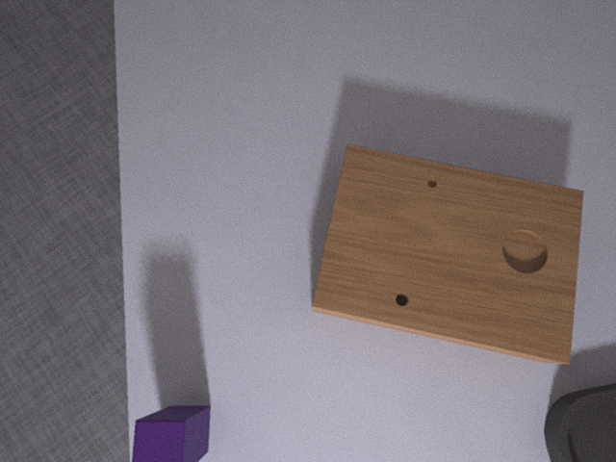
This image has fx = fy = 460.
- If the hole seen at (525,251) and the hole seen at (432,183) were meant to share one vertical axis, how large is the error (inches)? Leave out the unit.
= 3
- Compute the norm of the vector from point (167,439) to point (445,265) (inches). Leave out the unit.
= 8
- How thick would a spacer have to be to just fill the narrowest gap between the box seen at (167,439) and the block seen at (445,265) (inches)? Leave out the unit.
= 4
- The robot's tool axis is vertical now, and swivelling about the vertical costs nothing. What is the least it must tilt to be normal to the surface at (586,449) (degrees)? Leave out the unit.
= 0
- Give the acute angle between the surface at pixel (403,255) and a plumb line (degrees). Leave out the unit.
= 90
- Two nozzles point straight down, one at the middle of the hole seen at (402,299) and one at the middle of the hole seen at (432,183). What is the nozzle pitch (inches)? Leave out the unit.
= 3
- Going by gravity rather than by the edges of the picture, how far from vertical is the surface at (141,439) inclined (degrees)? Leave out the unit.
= 90
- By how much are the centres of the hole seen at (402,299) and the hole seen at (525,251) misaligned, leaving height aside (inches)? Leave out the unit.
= 3
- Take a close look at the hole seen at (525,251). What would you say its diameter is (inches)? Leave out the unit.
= 1
